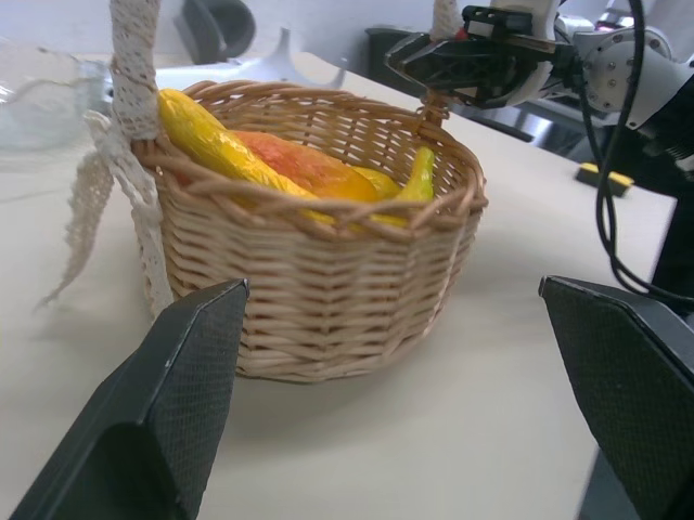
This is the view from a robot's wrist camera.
est. distance the basket seen at (324, 291) to the surface at (474, 157) (centimetres): 12.9
nearer item, the surface at (445, 50) vs the surface at (269, 277): surface at (269, 277)
the basket seen at (324, 291) z-depth (centimetres): 19.5
camera-to-surface at (631, 336) distance (centimetres): 6.9
the surface at (501, 28) depth estimate (centimetres): 27.4
true distance the surface at (501, 28) to the surface at (81, 316) (centimetres): 30.7
the surface at (381, 148) camera depth (centimetres): 32.6
